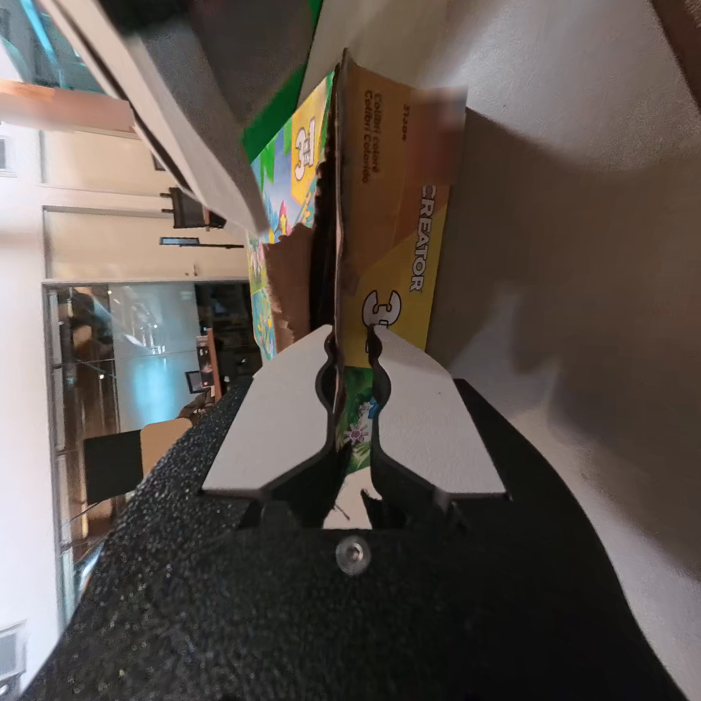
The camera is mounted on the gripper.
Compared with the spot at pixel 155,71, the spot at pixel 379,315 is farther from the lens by eight centimetres.
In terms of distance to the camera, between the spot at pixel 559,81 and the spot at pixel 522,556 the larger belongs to the spot at pixel 559,81.
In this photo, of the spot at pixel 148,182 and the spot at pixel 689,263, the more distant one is the spot at pixel 148,182.
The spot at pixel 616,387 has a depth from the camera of nine centimetres.
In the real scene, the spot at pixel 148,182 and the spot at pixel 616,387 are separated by five hundred twenty-eight centimetres, point to point.
